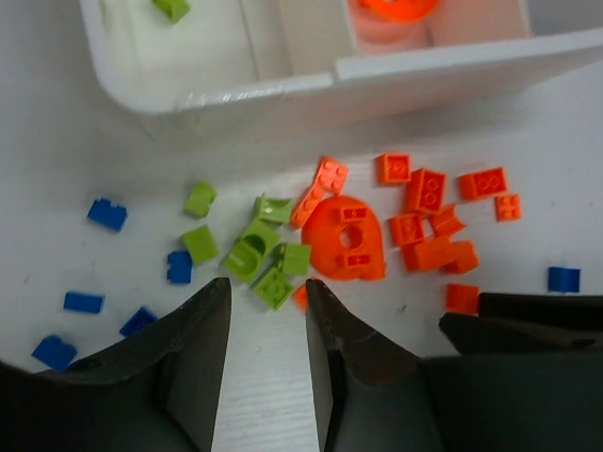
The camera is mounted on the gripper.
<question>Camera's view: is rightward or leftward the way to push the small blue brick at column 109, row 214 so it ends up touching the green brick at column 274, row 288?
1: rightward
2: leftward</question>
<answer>1</answer>
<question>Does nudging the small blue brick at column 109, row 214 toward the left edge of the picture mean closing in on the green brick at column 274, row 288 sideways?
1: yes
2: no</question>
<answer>2</answer>
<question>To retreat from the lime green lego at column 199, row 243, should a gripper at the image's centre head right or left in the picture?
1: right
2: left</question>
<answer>1</answer>
